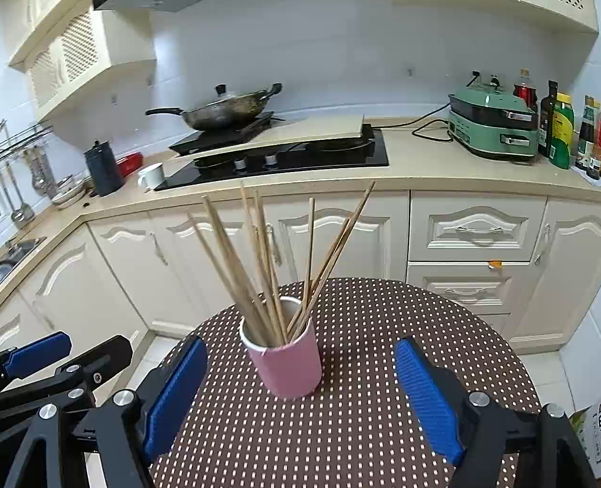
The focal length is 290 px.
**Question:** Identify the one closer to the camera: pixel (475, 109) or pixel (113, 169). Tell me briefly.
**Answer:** Pixel (475, 109) is nearer.

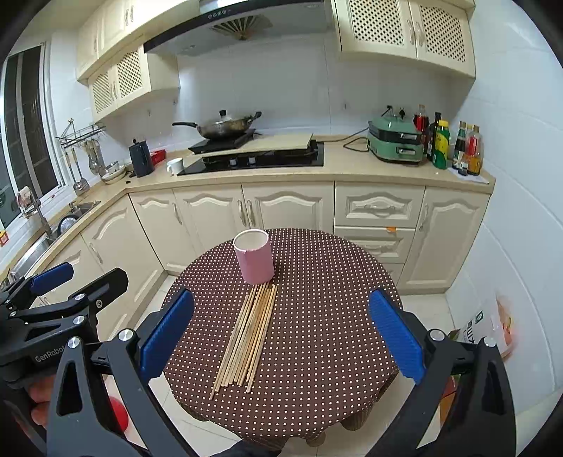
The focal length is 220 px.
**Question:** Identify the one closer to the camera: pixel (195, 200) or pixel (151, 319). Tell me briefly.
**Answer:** Pixel (151, 319) is nearer.

